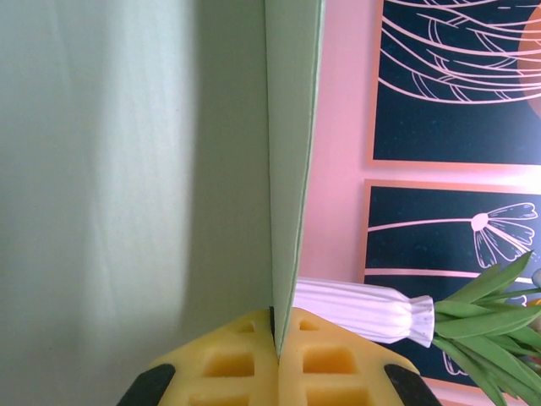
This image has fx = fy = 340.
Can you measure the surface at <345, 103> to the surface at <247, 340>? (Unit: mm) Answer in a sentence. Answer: It comes to 534 millimeters.
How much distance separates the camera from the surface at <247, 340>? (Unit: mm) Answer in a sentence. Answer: Its depth is about 76 millimeters.
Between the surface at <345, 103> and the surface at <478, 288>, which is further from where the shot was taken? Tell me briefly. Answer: the surface at <345, 103>
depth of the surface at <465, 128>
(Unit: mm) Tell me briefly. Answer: Close to 510 millimeters.
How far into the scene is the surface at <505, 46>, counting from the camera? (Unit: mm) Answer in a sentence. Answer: It's 490 millimeters away.
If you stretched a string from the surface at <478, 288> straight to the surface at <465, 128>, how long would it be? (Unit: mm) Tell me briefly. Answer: Around 278 millimeters, point to point.
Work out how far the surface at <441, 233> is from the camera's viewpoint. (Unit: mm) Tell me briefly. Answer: Approximately 526 millimeters.
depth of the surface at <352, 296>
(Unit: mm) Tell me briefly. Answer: About 360 millimeters from the camera.
